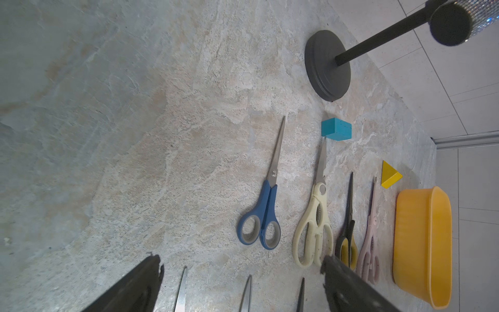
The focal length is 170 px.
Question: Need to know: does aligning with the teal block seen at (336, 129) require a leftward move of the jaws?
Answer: no

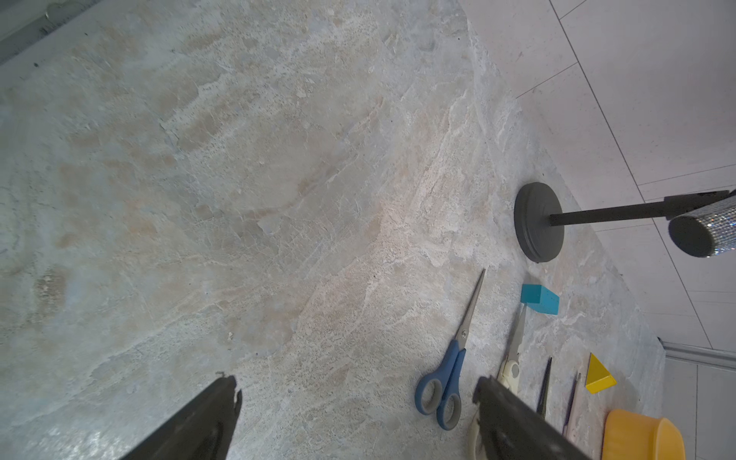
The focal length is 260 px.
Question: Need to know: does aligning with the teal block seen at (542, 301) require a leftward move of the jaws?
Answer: no

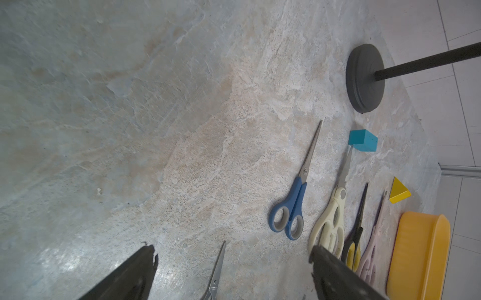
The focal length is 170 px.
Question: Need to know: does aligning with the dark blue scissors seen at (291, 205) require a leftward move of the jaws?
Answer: no

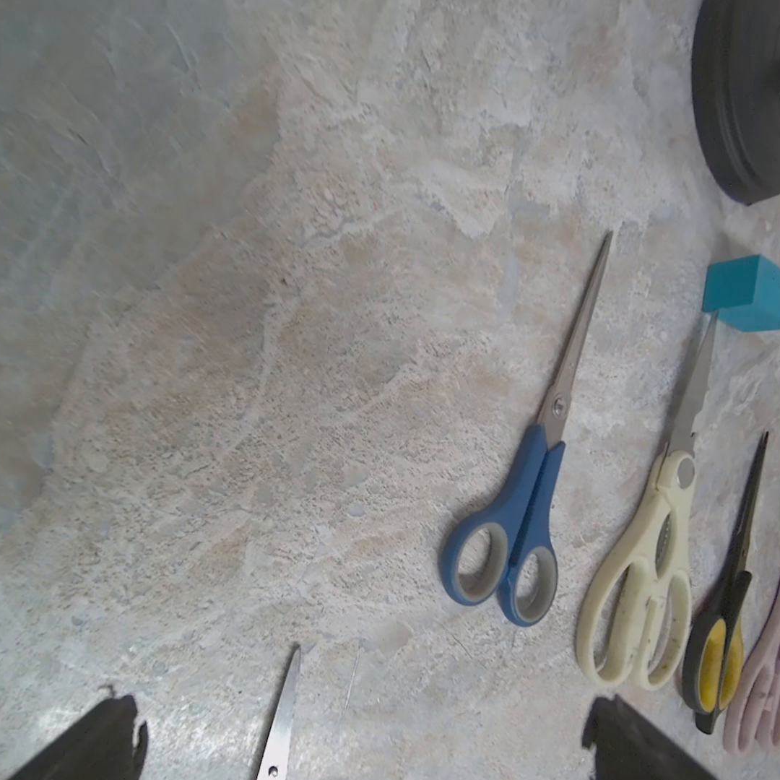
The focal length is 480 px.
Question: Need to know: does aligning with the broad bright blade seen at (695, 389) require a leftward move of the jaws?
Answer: no

